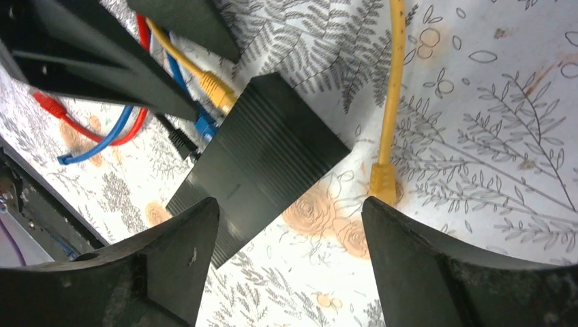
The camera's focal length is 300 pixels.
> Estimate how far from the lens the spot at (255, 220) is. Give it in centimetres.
19.2 centimetres
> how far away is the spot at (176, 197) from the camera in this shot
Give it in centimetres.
22.6 centimetres
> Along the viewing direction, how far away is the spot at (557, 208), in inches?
5.3 inches
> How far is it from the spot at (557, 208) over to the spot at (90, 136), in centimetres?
36.9 centimetres
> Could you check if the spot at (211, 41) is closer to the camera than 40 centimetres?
Yes
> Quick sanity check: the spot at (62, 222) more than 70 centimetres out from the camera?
No
